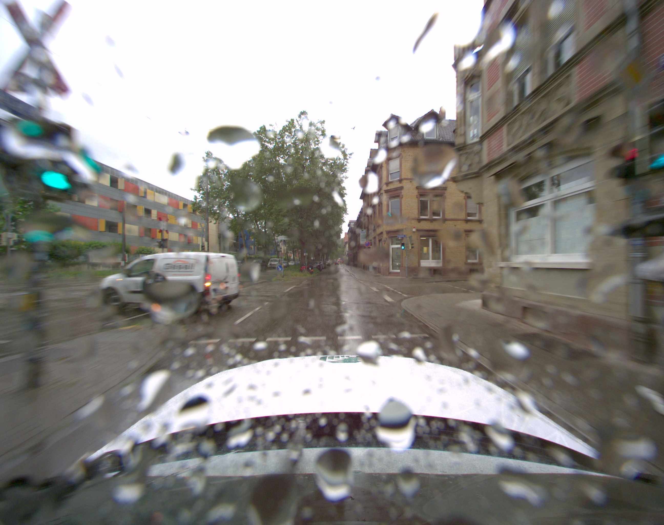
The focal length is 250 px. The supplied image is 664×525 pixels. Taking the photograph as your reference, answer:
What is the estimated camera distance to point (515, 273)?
571cm

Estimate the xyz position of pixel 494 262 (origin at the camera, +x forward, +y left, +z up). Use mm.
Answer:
(6475, -4101, -28)

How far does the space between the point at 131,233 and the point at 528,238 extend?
42285mm

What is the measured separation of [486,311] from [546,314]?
5.76ft

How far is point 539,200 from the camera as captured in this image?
17.4ft

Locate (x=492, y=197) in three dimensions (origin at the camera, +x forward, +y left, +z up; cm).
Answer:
(650, -407, 165)

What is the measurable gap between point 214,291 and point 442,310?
650cm

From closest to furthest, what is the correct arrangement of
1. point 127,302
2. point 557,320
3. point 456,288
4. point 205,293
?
1. point 557,320
2. point 205,293
3. point 127,302
4. point 456,288

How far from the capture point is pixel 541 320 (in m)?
4.94

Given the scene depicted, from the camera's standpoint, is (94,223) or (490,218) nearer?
(490,218)

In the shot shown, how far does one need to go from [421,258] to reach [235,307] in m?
16.9

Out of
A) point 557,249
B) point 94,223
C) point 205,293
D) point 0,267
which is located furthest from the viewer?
point 94,223

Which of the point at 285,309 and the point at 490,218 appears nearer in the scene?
the point at 490,218

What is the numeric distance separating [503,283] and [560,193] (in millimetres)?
2242

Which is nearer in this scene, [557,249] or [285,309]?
[557,249]

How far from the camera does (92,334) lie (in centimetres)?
503

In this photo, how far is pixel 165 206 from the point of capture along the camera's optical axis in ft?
63.8

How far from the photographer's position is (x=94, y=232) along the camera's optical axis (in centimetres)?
2810

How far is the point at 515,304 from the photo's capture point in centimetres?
561

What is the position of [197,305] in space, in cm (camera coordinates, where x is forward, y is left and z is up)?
(702, 394, -124)

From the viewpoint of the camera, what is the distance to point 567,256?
466cm

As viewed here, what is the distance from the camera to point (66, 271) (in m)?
20.6

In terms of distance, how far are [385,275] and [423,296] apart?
11991 mm
